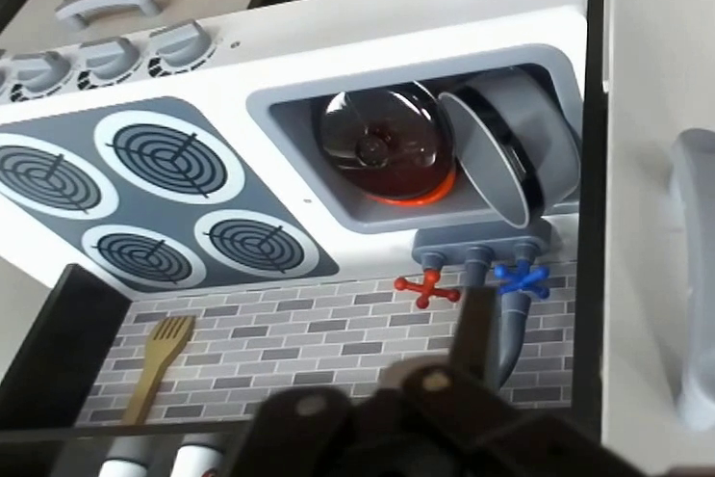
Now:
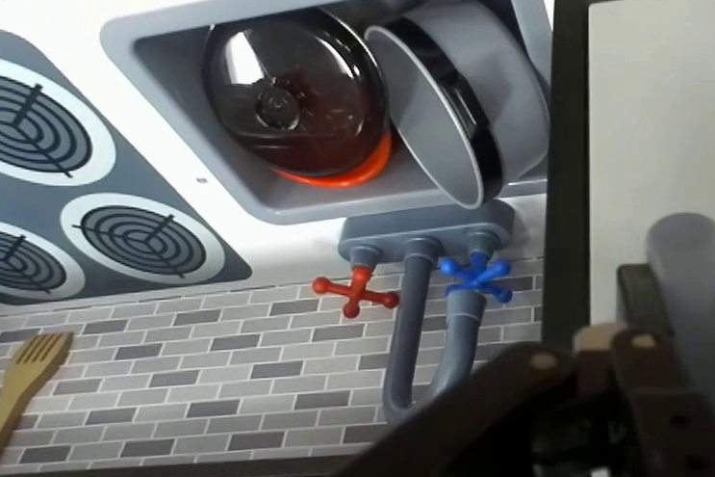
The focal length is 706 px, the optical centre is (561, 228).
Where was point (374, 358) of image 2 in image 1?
[439, 341]
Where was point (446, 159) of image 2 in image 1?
[499, 188]
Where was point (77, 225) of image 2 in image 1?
[206, 232]
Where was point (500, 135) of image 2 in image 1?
[543, 176]
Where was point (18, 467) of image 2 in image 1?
[163, 421]
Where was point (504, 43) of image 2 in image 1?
[546, 106]
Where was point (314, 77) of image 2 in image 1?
[399, 127]
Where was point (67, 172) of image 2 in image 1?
[205, 194]
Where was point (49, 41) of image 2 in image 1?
[207, 105]
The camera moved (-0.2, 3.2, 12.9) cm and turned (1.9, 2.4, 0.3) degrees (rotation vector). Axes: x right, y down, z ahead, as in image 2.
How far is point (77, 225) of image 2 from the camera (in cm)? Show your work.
In image 1: (206, 232)
Lens distortion: small
Without the rotation = (206, 232) rotated by (-1.9, -2.4, -0.3) degrees = (168, 258)
Disparity in x = 168 - 77 = 91 px
Pixels from centre = 168 - 561 = -393 px
Depth = (focal length * move right - pixels from centre * move ahead) / disparity = (706 * (-0.2) - (-393) * 12.9) / 91 = (-141.2 - (-5069.7)) / 91 = 4928.5 / 91 = 54.2 cm
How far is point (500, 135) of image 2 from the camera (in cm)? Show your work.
In image 1: (543, 176)
Lens distortion: small
Without the rotation = (543, 176) rotated by (-1.9, -2.4, -0.3) degrees = (513, 200)
Disparity in y = 200 - 135 = 65 px
Pixels from centre = 200 - 228 = -28 px
Depth = (focal length * move down - pixels from centre * move ahead) / disparity = (706 * 3.2 - (-28) * 12.9) / 65 = (2259.2 - (-361.2)) / 65 = 2620.4 / 65 = 40.3 cm
